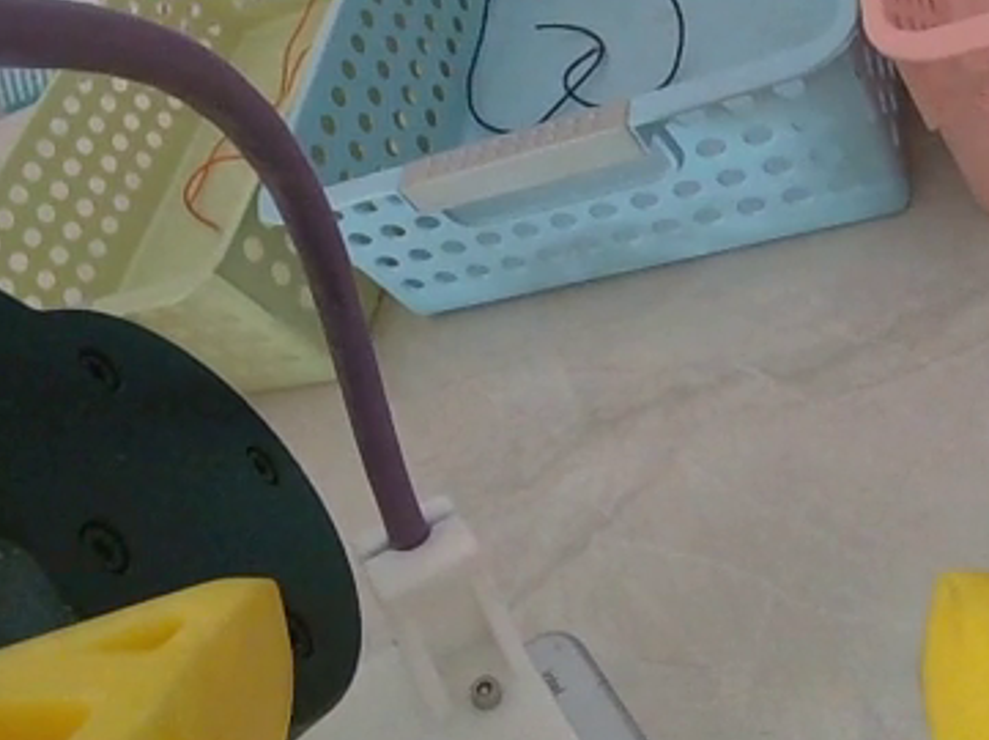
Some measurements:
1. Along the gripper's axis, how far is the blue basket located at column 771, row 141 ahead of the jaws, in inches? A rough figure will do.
Roughly 9 inches.
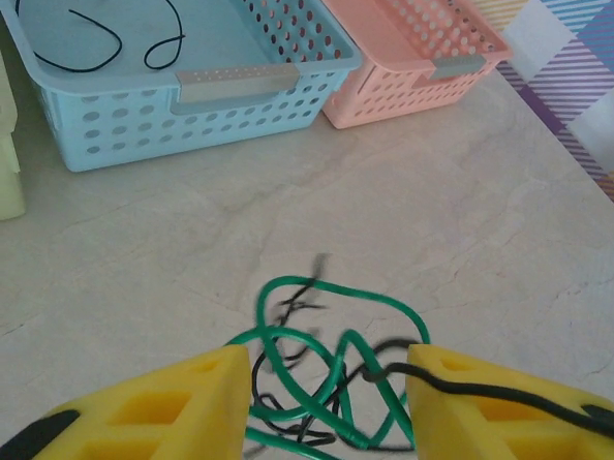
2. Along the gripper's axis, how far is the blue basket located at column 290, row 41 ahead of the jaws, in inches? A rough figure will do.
Roughly 12 inches.
